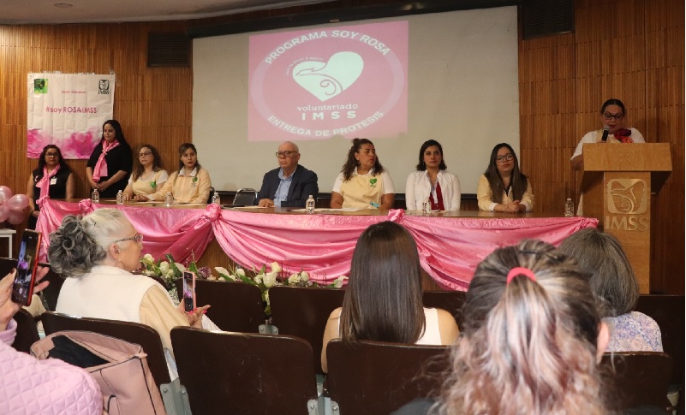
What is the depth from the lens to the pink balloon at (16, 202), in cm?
753.1
